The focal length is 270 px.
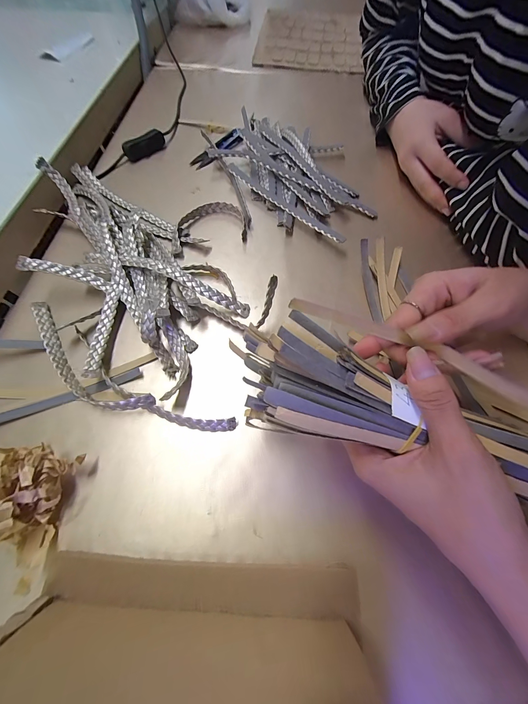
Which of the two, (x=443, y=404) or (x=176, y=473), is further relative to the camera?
(x=176, y=473)

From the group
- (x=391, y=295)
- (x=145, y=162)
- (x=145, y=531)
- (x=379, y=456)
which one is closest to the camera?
(x=379, y=456)

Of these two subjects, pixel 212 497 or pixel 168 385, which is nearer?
pixel 212 497

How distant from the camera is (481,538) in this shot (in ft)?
0.413

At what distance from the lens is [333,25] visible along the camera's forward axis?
59.2cm

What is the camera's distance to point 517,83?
9.30 inches

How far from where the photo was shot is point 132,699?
0.134m

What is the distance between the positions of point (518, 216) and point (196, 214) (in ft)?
1.095

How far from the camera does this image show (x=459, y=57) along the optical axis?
288 millimetres

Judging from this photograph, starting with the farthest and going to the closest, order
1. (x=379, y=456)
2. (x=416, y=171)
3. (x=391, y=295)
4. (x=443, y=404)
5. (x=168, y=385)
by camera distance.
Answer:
(x=416, y=171)
(x=391, y=295)
(x=168, y=385)
(x=379, y=456)
(x=443, y=404)

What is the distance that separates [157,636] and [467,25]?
0.567 meters

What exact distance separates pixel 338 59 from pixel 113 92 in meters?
0.433

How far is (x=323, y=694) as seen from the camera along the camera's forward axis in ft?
0.407

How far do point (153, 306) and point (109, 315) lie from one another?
69 mm

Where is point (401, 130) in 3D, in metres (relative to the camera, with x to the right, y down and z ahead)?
(0.178, -0.288, 0.351)

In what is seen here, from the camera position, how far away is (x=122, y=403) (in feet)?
0.729

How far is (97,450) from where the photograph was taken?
22.5 cm

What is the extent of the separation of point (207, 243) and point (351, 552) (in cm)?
32.5

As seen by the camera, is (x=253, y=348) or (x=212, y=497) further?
(x=212, y=497)

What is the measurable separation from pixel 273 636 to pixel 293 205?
1.285 ft

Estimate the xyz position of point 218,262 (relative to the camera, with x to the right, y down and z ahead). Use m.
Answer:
(-0.053, -0.102, 0.310)

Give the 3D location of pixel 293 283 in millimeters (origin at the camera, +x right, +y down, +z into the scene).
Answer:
(33, -76, 300)

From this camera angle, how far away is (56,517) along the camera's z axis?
20.1 centimetres
